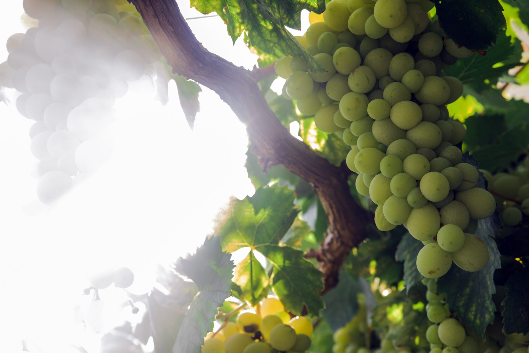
What's the physical length of the green grape near <424, 135>? (in centimeters) Just the number.
2.0
